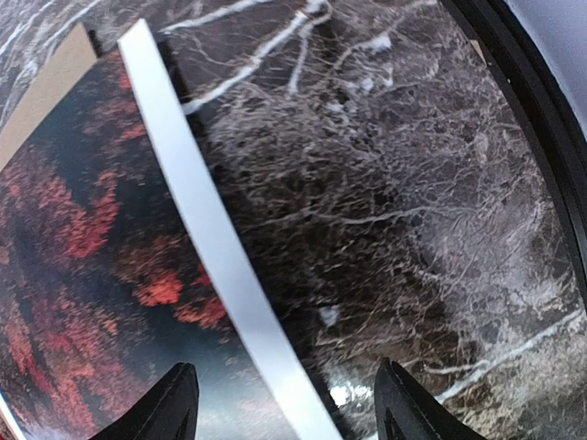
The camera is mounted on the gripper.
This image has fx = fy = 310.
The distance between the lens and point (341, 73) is 10.8 cm.
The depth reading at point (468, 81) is 9.7 cm.
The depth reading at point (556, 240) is 9.1 cm.
